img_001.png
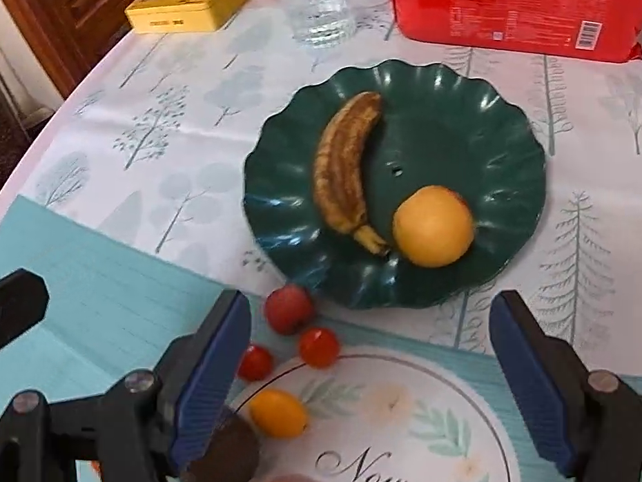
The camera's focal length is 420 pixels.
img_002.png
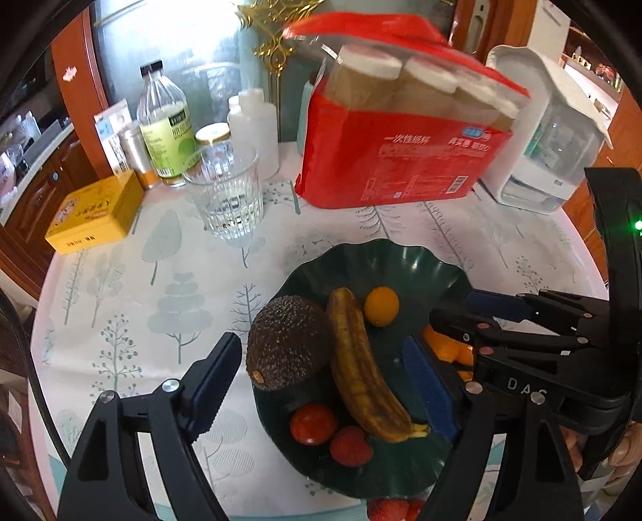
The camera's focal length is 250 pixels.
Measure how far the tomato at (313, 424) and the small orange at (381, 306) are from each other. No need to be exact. Approx. 0.11 m
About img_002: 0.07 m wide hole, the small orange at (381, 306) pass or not Yes
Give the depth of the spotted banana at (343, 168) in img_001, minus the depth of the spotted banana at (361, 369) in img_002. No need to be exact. 0.15 m
